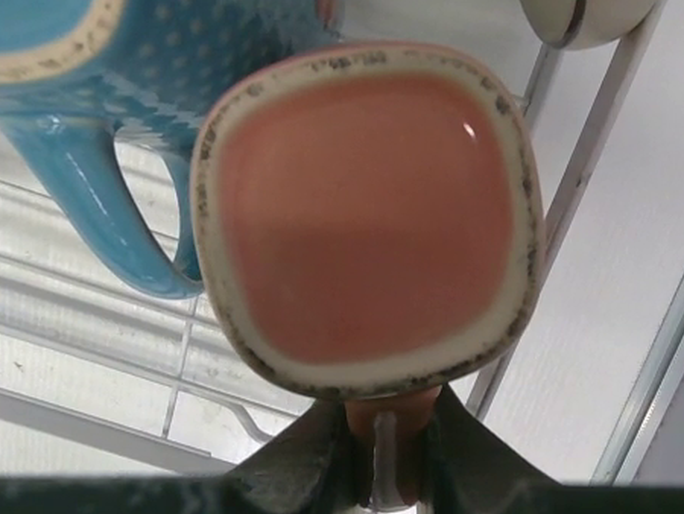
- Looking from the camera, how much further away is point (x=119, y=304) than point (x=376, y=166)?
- Roughly 17.7 cm farther from the camera.
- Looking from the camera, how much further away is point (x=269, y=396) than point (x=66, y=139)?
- Roughly 16.1 cm farther from the camera.
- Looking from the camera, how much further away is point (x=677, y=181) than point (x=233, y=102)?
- Roughly 13.8 cm farther from the camera.
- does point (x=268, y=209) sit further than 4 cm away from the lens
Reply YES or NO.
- YES.
